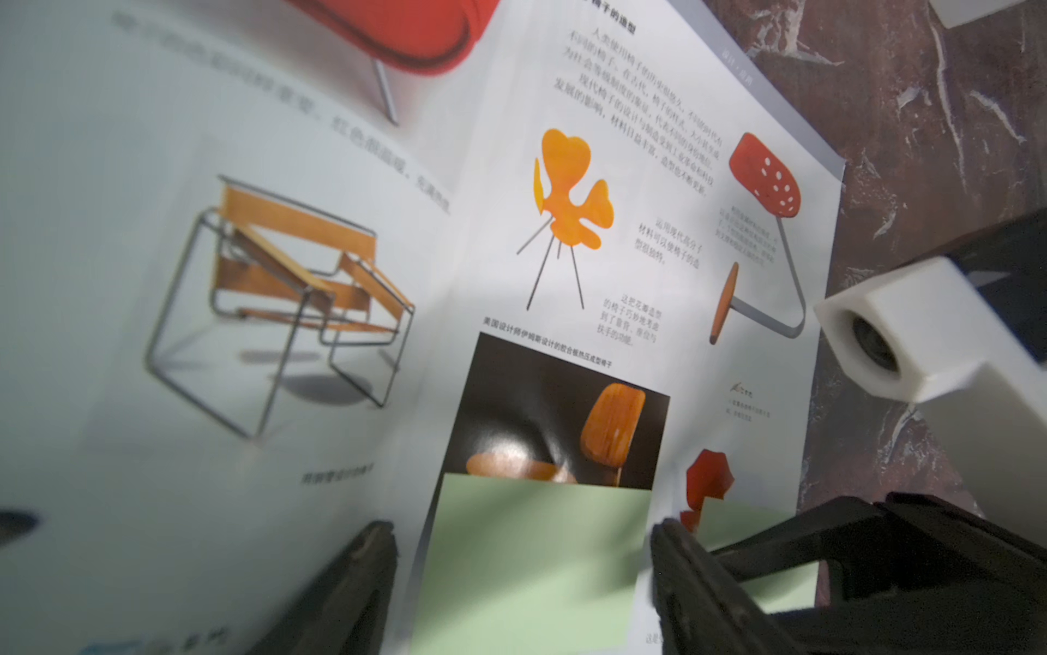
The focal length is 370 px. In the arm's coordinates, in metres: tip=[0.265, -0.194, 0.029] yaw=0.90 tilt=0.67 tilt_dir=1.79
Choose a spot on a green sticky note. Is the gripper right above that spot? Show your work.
Green sticky note: at (533, 573)
Where the gripper would land: (496, 505)
Error right in the picture ≈ 0.012 m
Error up in the picture ≈ -0.022 m
Picture right, in the arm's axes = (cos(yaw), sin(yaw)) = (cos(0.90), sin(0.90)) = (0.622, 0.783)
Picture up, in the arm's axes = (-sin(yaw), cos(yaw)) = (-0.783, 0.622)
Move = error right × picture right + error up × picture up = 0.012 × (0.622, 0.783) + (-0.022) × (-0.783, 0.622) = (0.025, -0.004) m
Goal = tip + move = (0.265, -0.194) + (0.025, -0.004) = (0.290, -0.198) m
Distance to move = √(0.025² + (-0.004)²) = 0.025 m
Lined up (within 0.02 m)? 0.025 ≥ 0.02, so no
